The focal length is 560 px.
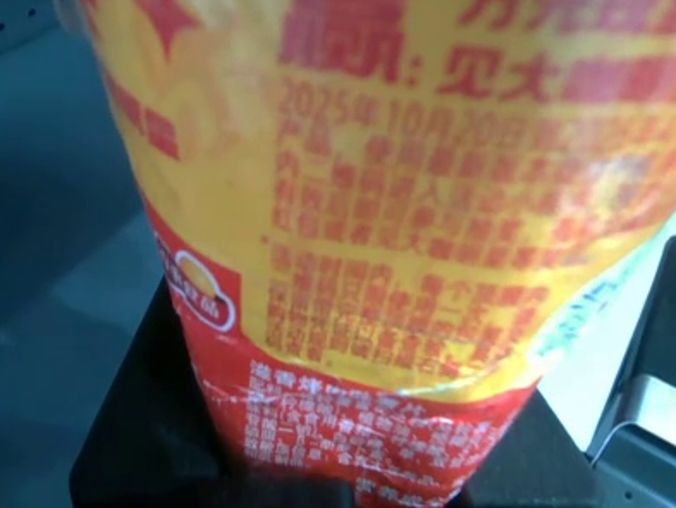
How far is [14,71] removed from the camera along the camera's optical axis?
0.323 m

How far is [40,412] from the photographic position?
0.217 meters

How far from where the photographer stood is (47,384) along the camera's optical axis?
0.224 metres

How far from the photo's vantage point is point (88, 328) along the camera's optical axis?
0.805ft

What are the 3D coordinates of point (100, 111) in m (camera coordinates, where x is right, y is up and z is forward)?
(-0.146, 0.088, 0.328)

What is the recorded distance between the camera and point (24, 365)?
0.225 meters

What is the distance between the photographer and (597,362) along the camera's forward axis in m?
0.549

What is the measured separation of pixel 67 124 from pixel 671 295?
20.89 inches

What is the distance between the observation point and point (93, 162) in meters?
0.303

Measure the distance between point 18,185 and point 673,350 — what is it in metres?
0.515

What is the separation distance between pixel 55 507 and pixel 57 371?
0.056 m

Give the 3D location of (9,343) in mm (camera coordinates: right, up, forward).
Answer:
(-143, -39, 228)

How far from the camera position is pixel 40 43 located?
13.52 inches

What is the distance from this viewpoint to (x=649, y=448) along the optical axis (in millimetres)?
455

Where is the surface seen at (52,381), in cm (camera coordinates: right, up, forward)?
(-12.1, -5.5, 22.6)
